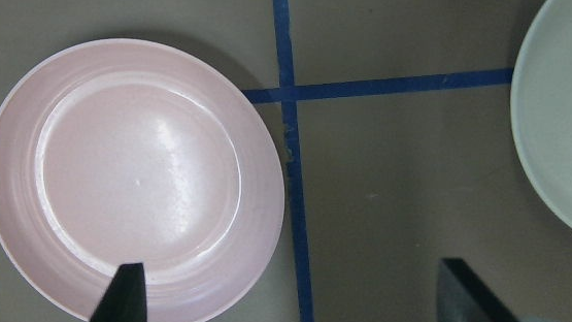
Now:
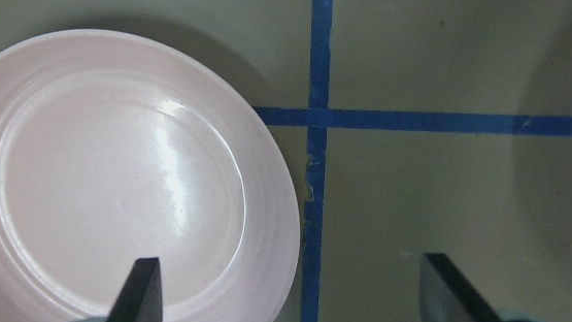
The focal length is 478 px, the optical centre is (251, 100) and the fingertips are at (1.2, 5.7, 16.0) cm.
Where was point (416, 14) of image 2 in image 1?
[351, 6]
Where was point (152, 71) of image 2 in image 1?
[157, 69]
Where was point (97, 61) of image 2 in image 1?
[113, 65]
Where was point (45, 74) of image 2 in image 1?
[72, 81]
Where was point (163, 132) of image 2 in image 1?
[169, 118]
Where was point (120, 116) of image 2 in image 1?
[134, 109]
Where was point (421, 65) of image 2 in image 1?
[360, 44]
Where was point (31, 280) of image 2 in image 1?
[69, 256]
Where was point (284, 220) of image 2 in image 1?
[272, 179]
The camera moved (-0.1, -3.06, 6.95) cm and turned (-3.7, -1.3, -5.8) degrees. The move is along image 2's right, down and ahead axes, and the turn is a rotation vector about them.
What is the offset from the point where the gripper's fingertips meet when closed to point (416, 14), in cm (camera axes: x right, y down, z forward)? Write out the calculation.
In image 1: (351, 6)
Lens distortion: small
Without the rotation = (351, 6) rotated by (3.7, 1.3, 5.8) degrees = (375, -16)
Shift in x = 375 - 416 = -41 px
Pixels from centre = 375 - 251 = 124 px
Depth = (focal length * move right - pixels from centre * move ahead) / shift = (478 * (-0.1) - 124 * 6.95) / (-41) = (-47.8 - 861.8) / (-41) = -909.6 / (-41) = 22.2 cm
Right of the camera = (x - centre x) * depth / focal length = (416 - 251) * 22.2 / 478 = 7.7 cm
Down from the camera = (y - centre y) * depth / focal length = (14 - 100) * 22.2 / 478 = -4.0 cm
From the fingertips = (right, down, depth) - fingertips = (7.7, -4.0, 22.2) - (1.2, 5.7, 16.0) = (6.5, -9.7, 6.2) cm
If I closed now, would that point be between the fingertips? no
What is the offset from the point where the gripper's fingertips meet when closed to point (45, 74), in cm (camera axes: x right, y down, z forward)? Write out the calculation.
In image 1: (72, 81)
Lens distortion: small
Without the rotation = (72, 81) rotated by (3.7, 1.3, 5.8) degrees = (88, 33)
Shift in x = 88 - 45 = 43 px
Pixels from centre = 88 - 251 = -163 px
Depth = (focal length * move right - pixels from centre * move ahead) / shift = (478 * (-0.1) - (-163) * 6.95) / 43 = (-47.8 - (-1132.85)) / 43 = 1085.05 / 43 = 25.2 cm
Right of the camera = (x - centre x) * depth / focal length = (45 - 251) * 25.2 / 478 = -10.9 cm
Down from the camera = (y - centre y) * depth / focal length = (74 - 100) * 25.2 / 478 = -1.4 cm
From the fingertips = (right, down, depth) - fingertips = (-10.9, -1.4, 25.2) - (1.2, 5.7, 16.0) = (-12.1, -7.1, 9.2) cm
If I closed now, would that point be between the fingertips? no
